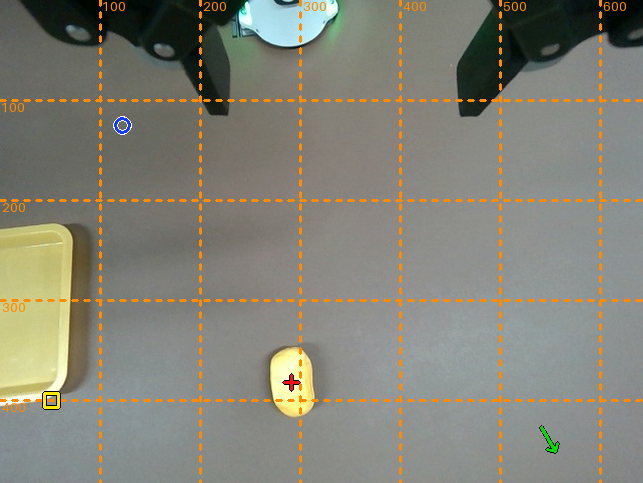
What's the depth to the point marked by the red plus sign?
529 millimeters
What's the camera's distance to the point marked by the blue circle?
674 millimeters
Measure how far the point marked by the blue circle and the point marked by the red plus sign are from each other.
518 millimeters
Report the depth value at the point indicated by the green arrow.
555 millimeters
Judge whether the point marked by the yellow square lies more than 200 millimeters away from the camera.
yes
